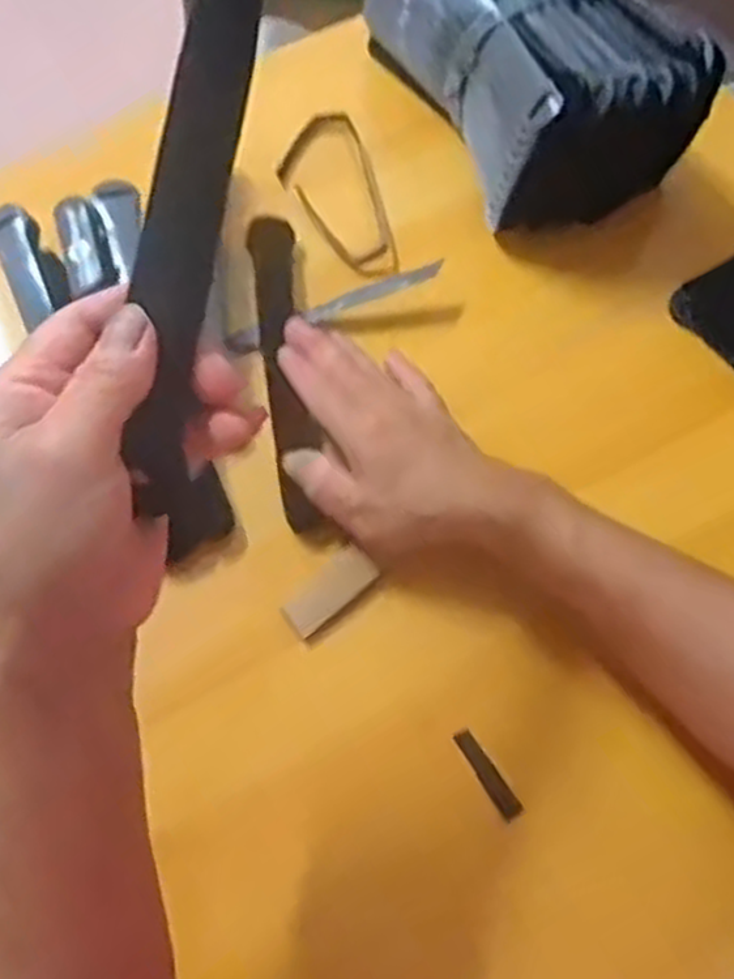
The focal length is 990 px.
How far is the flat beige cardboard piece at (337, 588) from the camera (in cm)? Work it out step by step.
Edges: (366, 554), (292, 629)
Real size ≈ 5.3 cm
Apparent size = √((366 - 292)² + (629 - 554)²) = 105 px
Depth = focal length × real size / apparent size = 990 × 5.3 / 105 = 50.0 cm
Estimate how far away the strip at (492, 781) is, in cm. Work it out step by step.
Edges: (458, 732), (516, 818)
Real size ≈ 4.8 cm
Apparent size = √((516 - 458)² + (818 - 732)²) = 104 px
Depth = focal length × real size / apparent size = 990 × 4.8 / 104 = 45.7 cm
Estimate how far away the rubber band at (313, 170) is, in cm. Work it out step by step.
Edges: (314, 115), (389, 274)
Real size ≈ 10.9 cm
Apparent size = √((389 - 314)² + (274 - 115)²) = 176 px
Depth = focal length × real size / apparent size = 990 × 10.9 / 176 = 61.3 cm
